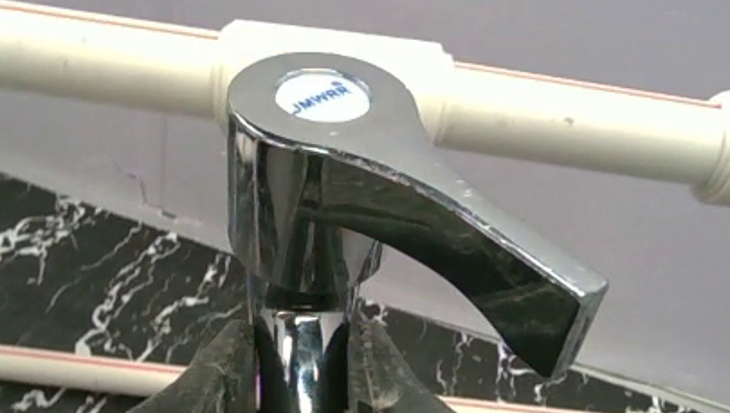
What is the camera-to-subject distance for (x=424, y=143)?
114mm

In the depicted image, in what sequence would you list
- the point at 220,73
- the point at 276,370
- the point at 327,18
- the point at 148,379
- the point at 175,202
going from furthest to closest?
the point at 175,202 → the point at 327,18 → the point at 148,379 → the point at 220,73 → the point at 276,370

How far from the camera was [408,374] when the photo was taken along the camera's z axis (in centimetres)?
11.2

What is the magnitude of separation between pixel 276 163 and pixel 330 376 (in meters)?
0.039

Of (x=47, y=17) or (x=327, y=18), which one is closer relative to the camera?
(x=47, y=17)

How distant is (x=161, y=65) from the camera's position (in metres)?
0.219

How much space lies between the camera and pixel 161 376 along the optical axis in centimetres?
58.2

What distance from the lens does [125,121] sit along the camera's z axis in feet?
2.440

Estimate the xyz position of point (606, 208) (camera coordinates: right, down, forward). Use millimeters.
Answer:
(193, 2, 634)

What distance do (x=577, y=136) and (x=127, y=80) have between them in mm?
129

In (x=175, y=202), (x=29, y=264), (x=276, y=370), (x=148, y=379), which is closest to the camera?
(x=276, y=370)

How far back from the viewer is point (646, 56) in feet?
1.869

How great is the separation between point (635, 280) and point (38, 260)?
0.527 metres

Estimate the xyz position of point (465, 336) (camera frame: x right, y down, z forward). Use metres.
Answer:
(0.090, 0.117, 0.702)

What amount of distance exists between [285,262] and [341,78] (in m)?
0.031

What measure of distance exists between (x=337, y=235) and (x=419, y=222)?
14mm

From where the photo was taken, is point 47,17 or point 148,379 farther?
point 148,379

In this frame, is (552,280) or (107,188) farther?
(107,188)

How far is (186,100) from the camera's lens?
0.222 metres

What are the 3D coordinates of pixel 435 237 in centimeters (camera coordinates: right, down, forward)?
(1.0, 0.4, 10.8)

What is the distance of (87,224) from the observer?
0.755m

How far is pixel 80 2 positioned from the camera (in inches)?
27.42

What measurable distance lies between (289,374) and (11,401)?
529 millimetres
